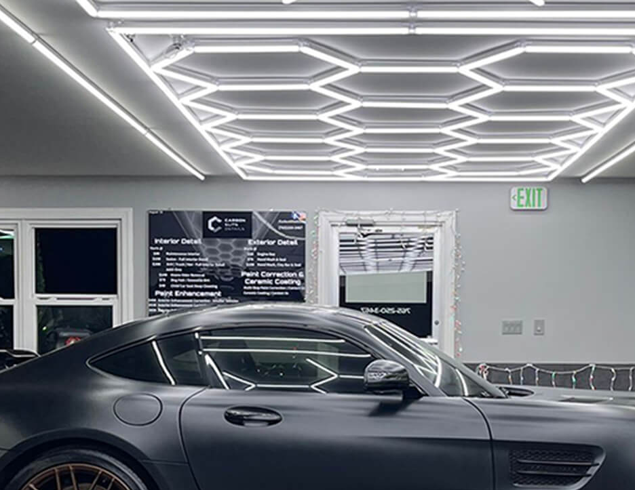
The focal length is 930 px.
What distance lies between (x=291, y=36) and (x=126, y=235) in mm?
5161

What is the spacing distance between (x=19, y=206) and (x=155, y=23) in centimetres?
573

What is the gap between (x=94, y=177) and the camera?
29.0 ft

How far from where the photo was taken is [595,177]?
27.7 ft

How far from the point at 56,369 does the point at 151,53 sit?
159cm

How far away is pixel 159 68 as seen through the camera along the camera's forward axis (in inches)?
175

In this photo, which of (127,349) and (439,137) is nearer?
(127,349)

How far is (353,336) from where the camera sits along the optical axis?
12.0 feet

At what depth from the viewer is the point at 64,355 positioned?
369cm

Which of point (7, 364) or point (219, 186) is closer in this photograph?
point (7, 364)

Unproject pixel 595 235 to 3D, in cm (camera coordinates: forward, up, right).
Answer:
(866, 9, 262)

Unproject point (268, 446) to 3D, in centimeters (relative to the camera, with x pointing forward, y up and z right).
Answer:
(340, -74, -18)

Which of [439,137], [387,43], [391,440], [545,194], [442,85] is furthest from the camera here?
[545,194]

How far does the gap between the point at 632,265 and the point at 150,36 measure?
5.89 metres

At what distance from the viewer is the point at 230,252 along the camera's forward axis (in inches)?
347

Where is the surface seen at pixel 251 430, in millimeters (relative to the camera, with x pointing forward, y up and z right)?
(3427, -686, -243)

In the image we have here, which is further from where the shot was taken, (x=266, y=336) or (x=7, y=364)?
(x=7, y=364)

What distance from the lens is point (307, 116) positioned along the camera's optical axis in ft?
19.1

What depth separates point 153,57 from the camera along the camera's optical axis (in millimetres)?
4442

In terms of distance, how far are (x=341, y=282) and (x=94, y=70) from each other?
4.71 metres

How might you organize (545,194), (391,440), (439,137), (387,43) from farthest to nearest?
1. (545,194)
2. (439,137)
3. (387,43)
4. (391,440)

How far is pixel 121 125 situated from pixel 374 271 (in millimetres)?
3532

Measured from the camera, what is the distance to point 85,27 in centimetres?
375
